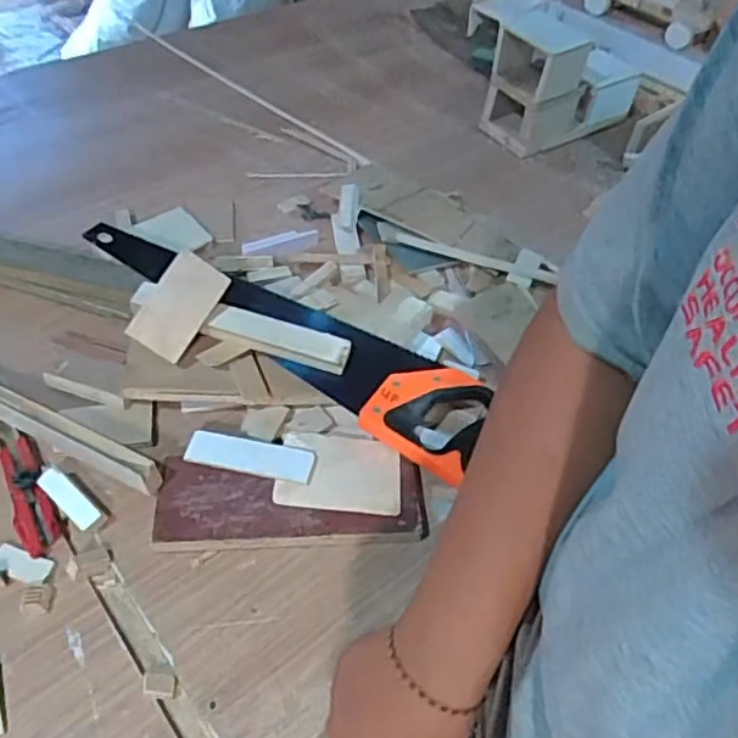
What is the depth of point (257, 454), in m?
0.656
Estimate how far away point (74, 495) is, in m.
0.625
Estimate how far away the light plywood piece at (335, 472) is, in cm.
66.0
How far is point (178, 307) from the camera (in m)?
0.692
